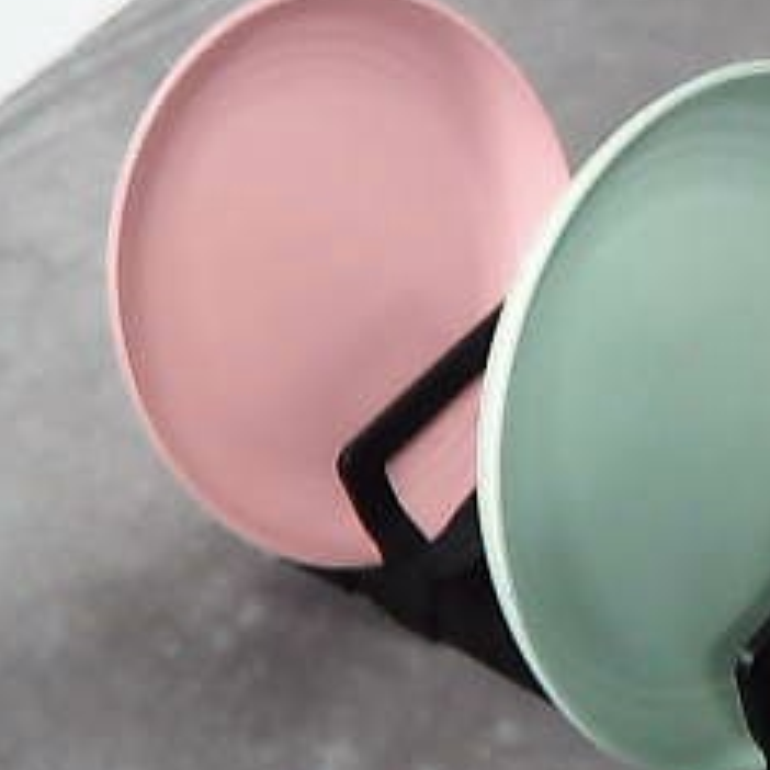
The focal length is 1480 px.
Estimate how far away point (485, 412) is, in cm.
36.7
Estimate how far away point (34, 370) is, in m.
0.75
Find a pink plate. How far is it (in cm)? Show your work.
Location: (343, 176)
Endpoints: (185, 485), (430, 1)
Size in the image = √((430 - 185)² + (485 - 1)²) = 542 px
Real size ≈ 19.2 cm
Distance = focal length · real size / size in the image = 1480 · 19.2 / 542 = 52.4 cm
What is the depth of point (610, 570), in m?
0.42
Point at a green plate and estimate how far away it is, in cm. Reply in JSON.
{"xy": [745, 324], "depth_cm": 43.1}
